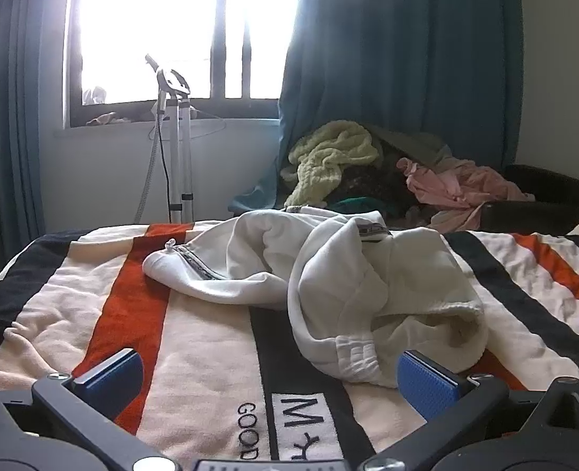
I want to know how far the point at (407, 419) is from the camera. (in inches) 12.8
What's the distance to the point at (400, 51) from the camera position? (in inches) 69.1
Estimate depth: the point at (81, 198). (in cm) 168.5
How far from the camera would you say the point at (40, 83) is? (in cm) 149.6
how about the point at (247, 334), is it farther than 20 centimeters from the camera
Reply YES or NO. YES.
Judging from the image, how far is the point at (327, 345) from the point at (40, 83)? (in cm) 182.9
